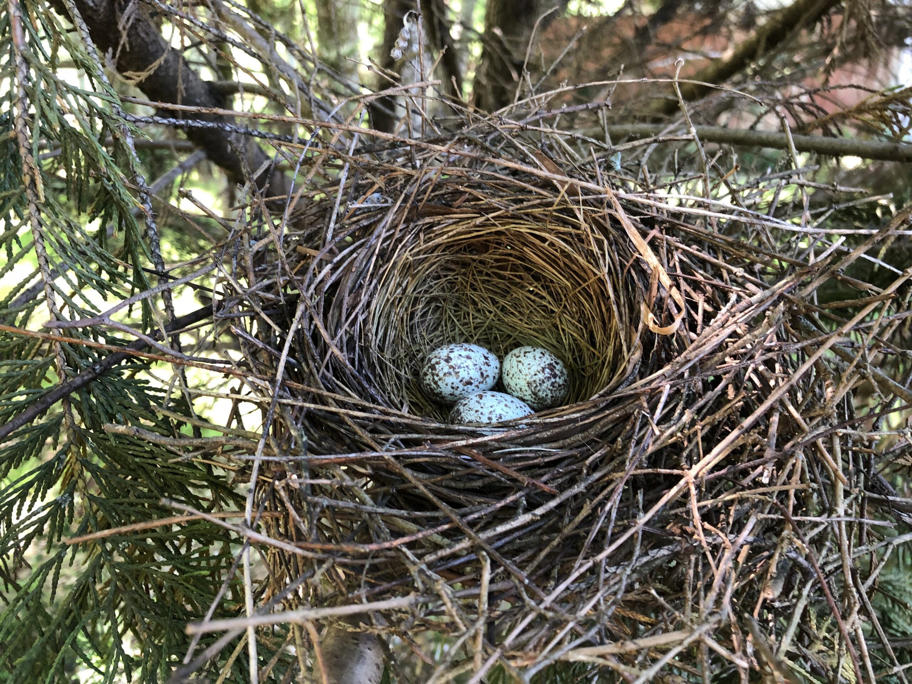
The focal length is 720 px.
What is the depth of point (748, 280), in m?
0.168
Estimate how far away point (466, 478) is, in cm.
15.5
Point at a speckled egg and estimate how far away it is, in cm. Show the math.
Location: (488, 409)
Opposite edges: (450, 413), (528, 406)
Apparent size = √((528 − 450)² + (413 − 406)²) = 78 px
Actual size ≈ 2.2 cm
Distance = focal length × actual size ÷ apparent size = 720 × 2.2 ÷ 78 = 20.3 cm
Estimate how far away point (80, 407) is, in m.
0.148
